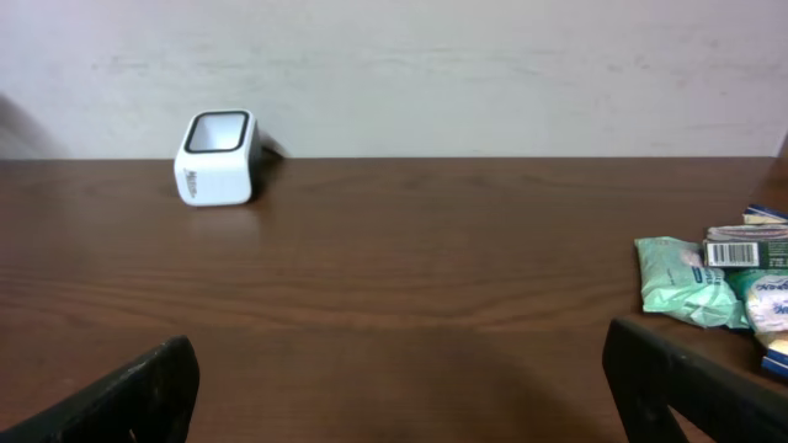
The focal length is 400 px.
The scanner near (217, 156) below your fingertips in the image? No
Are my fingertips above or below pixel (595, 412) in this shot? Above
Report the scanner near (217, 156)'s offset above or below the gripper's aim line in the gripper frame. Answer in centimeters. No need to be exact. 5 cm down
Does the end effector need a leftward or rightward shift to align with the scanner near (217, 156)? Left
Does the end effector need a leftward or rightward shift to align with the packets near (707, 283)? Right
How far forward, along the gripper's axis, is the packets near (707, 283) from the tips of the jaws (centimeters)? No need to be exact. 19 cm
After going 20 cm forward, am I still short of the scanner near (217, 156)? Yes
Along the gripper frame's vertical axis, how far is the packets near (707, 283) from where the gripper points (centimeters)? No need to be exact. 10 cm down
